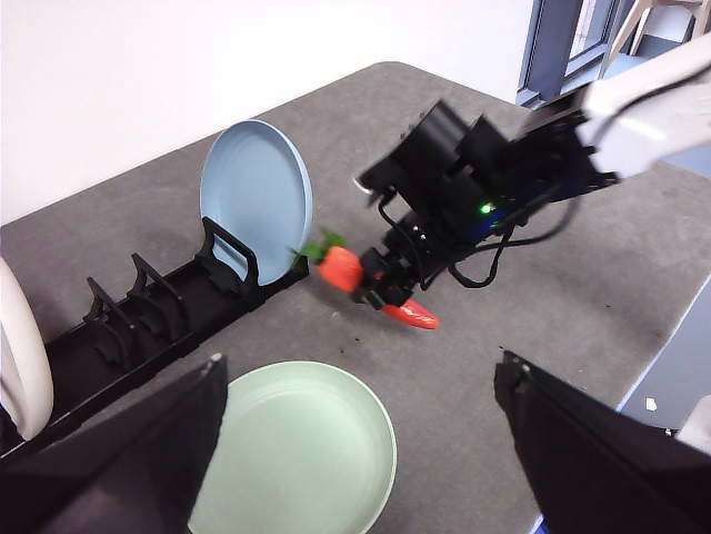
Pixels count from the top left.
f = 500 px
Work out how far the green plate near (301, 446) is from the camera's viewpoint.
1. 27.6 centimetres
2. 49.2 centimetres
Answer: 2
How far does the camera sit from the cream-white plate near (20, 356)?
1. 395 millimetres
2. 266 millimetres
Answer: 1
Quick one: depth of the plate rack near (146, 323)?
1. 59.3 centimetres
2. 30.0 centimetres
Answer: 1
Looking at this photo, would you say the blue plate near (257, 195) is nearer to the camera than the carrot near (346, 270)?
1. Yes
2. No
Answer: 2
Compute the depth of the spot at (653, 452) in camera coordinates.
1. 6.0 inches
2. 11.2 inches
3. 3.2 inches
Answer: 3
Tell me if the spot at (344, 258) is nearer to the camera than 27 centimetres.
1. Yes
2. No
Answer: 2
